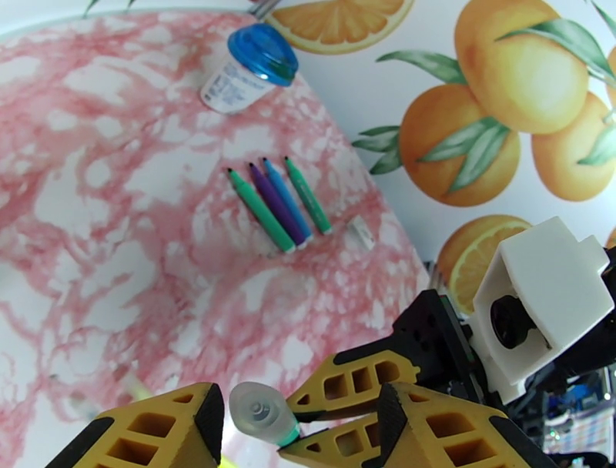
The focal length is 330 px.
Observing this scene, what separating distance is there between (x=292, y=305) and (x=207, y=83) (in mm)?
290

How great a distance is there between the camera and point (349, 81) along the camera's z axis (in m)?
0.624

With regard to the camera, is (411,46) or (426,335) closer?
(426,335)

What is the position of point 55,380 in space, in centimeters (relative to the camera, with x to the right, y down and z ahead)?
(-18.2, 10.5, 16.6)

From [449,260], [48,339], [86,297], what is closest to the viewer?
[48,339]

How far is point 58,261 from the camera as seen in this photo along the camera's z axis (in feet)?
0.662

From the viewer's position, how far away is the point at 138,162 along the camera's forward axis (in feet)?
0.937

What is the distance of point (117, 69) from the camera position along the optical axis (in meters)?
0.292

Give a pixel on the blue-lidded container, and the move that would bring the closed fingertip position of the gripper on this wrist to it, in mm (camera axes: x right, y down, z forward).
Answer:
(250,68), offset (-58, -233, 227)

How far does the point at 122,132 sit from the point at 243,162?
0.521 feet

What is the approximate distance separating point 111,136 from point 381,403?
318mm

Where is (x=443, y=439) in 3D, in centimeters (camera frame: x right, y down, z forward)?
(3.1, 4.4, 5.6)

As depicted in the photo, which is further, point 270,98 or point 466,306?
point 466,306

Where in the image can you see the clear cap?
(258,412)

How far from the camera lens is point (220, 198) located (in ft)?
1.145

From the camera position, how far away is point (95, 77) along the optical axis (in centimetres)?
26.7

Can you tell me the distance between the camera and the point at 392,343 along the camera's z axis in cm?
14.0

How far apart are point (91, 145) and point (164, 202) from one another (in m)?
0.097

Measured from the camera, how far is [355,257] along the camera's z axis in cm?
49.6
